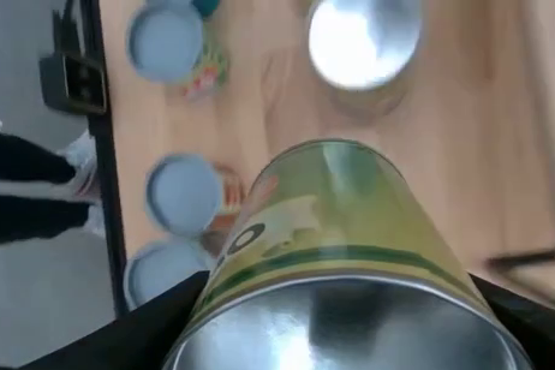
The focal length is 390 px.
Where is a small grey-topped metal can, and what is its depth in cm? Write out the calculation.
Pixel: (364, 31)
Edges: (310, 57), (413, 57)
Apparent span = 413 - 310 = 103 px
True span: about 6.1 cm
Distance from the camera = focal length * true span / apparent span = 390 * 6.1 / 103 = 23.1 cm
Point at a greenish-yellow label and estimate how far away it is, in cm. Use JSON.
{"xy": [362, 238], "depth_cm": 7.4}
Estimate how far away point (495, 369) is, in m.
0.075
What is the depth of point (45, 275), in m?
1.333
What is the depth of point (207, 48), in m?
0.299
